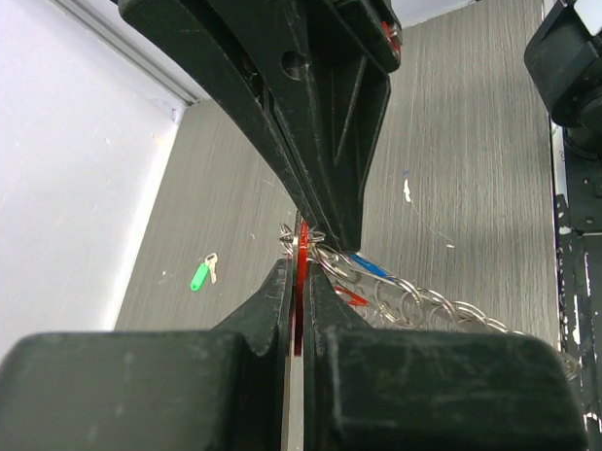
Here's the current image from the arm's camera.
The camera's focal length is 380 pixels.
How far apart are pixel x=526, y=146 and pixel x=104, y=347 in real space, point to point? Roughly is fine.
47cm
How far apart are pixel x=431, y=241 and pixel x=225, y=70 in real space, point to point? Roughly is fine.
35cm
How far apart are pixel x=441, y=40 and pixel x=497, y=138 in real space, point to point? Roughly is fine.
19cm
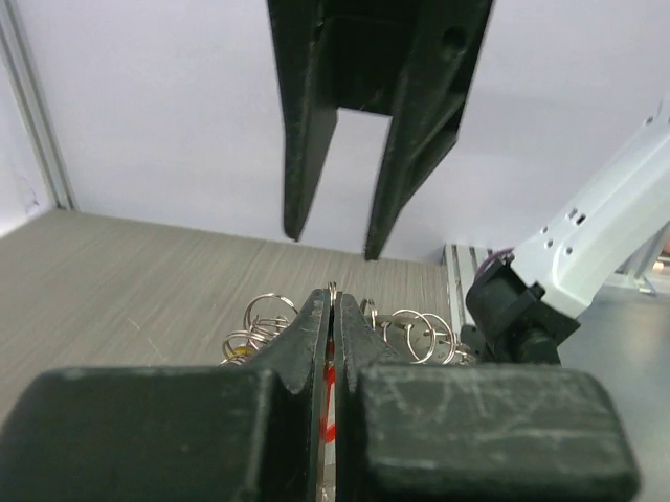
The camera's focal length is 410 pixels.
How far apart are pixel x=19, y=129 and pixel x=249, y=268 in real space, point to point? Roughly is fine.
48cm
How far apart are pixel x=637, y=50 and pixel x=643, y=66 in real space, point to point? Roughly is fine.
2cm
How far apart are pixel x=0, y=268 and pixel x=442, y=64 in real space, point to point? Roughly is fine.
69cm
